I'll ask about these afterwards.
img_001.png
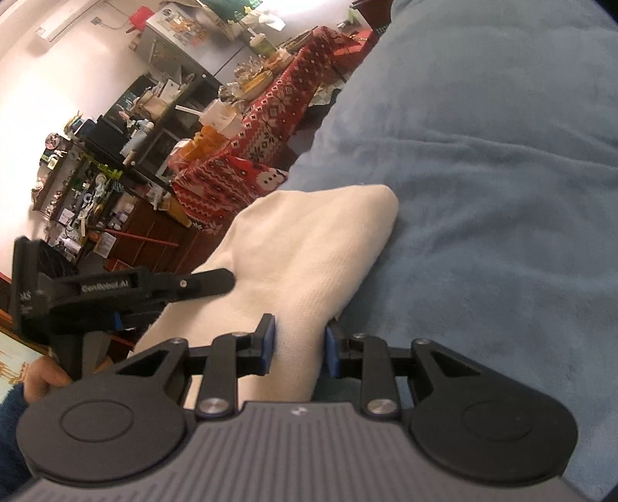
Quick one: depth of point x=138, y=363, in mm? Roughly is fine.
About 72 mm.
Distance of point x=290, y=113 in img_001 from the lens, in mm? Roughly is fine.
About 1067 mm.
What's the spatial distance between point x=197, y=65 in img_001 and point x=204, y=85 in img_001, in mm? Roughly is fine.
About 245 mm.
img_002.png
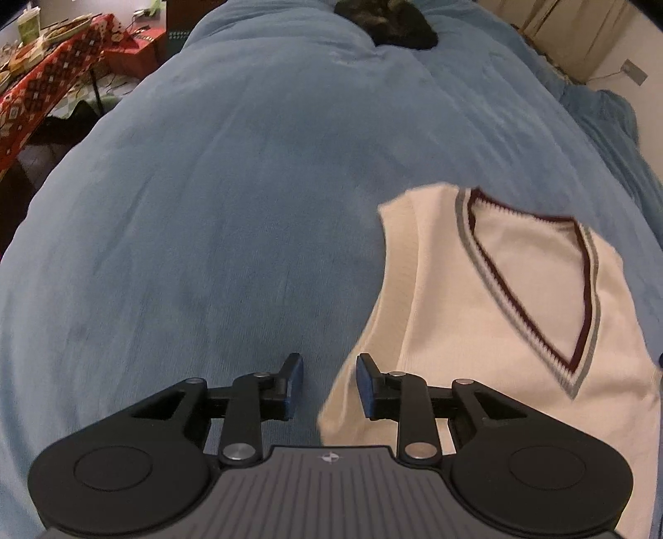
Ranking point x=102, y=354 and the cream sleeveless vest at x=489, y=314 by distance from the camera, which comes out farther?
The cream sleeveless vest at x=489, y=314.
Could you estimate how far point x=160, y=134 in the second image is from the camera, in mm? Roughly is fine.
About 207 mm.
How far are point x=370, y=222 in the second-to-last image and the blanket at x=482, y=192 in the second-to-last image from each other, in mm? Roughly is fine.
About 98 mm.
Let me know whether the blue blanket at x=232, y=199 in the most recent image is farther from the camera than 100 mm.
Yes.
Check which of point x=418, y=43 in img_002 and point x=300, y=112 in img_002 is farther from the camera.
Point x=418, y=43 in img_002.
